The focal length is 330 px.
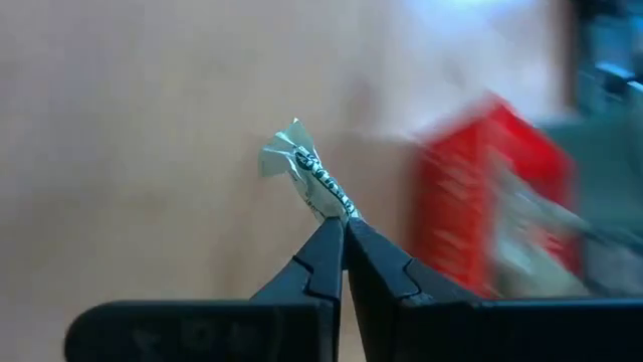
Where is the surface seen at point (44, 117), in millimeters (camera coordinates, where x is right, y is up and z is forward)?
(-92, 21, 108)

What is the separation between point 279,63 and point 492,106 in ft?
0.39

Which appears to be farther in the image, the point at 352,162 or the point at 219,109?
the point at 352,162

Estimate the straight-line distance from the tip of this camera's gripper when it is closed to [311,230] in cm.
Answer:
5.8

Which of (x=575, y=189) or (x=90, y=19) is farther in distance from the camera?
(x=575, y=189)

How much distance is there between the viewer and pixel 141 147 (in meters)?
0.12

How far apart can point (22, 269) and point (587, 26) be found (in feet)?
2.10

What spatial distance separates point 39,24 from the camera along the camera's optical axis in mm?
110

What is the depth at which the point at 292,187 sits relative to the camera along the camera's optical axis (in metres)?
0.16

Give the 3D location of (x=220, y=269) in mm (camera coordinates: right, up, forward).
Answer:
(-41, -38, 136)

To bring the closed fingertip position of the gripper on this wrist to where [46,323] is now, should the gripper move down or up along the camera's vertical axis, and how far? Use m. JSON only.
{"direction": "down", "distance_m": 0.027}

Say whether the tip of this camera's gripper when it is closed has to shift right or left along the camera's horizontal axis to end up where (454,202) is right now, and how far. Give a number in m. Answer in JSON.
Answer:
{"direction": "right", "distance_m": 0.066}

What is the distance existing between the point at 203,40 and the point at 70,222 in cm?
8.9

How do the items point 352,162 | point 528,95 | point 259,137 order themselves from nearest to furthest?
point 259,137
point 352,162
point 528,95

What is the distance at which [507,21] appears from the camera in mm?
327

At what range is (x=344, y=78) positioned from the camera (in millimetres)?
188

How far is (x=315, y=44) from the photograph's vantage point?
179 millimetres

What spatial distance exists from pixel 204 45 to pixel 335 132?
0.253 ft

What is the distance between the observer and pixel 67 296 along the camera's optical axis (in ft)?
0.35

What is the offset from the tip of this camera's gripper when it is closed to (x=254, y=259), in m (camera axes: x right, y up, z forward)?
(-0.039, -0.017, 0.036)

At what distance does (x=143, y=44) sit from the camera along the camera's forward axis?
128 millimetres

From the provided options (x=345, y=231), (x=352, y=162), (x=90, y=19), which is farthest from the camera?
(x=352, y=162)

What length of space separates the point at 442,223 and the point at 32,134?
18.9 centimetres

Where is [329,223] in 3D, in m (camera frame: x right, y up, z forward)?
(0.003, -0.014, 0.102)

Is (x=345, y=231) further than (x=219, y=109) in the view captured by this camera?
No

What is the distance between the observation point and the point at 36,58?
108 mm
